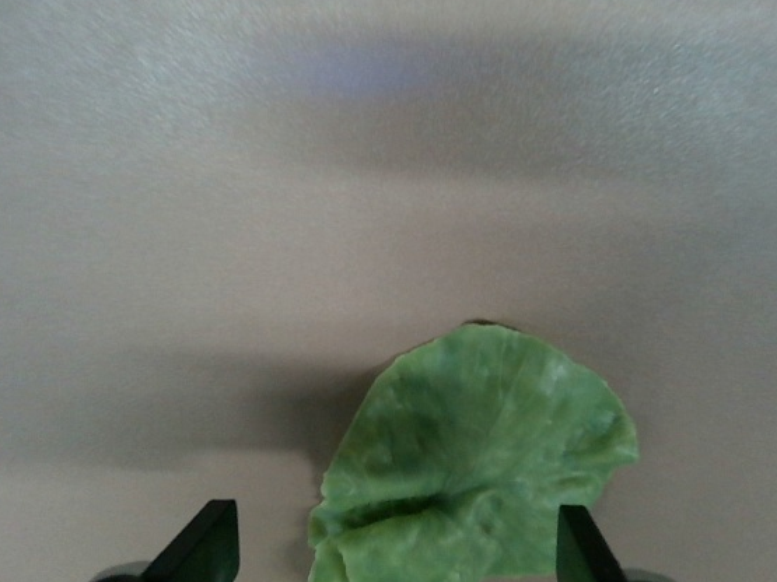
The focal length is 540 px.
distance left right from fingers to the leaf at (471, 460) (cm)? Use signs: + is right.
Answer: 2.3
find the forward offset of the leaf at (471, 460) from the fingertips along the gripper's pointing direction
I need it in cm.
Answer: 2.2
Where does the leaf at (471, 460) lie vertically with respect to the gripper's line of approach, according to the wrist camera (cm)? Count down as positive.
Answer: -1.4
